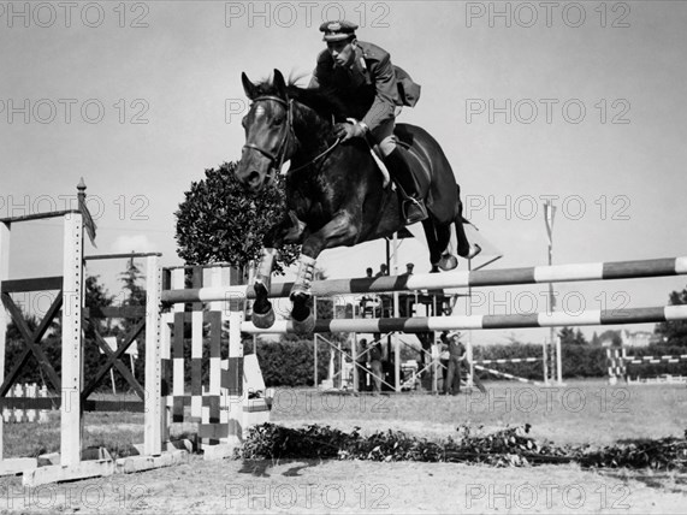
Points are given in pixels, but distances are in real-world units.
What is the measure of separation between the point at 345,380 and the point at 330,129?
17035 mm

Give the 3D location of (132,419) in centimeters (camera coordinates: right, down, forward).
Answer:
(-340, 261, 1283)

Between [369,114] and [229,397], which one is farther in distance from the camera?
[229,397]

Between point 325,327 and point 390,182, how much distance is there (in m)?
1.17

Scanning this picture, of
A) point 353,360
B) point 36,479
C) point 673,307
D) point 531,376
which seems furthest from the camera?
point 531,376

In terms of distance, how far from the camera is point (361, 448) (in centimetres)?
643

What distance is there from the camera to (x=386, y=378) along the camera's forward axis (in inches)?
831

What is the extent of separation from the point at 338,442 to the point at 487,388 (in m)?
16.5

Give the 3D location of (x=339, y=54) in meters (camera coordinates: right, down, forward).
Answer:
(-0.02, -1.34, 5.24)

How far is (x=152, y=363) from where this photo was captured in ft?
21.8

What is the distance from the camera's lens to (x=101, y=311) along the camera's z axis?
6.78 meters

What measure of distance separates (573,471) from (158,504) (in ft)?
9.04

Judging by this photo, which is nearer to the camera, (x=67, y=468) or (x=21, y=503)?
(x=21, y=503)

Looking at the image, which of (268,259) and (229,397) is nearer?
(268,259)

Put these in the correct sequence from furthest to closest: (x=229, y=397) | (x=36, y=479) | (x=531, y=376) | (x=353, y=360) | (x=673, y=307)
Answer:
1. (x=531, y=376)
2. (x=353, y=360)
3. (x=229, y=397)
4. (x=36, y=479)
5. (x=673, y=307)

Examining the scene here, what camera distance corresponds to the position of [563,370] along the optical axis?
104 feet

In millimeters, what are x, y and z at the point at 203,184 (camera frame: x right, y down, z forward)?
(-2652, -1383, 15092)

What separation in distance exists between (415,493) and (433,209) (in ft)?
7.82

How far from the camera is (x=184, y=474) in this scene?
20.0ft

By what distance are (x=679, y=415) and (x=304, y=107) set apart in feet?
25.8

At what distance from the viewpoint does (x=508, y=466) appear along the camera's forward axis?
228 inches

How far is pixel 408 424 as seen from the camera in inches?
377

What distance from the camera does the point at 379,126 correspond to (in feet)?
17.7
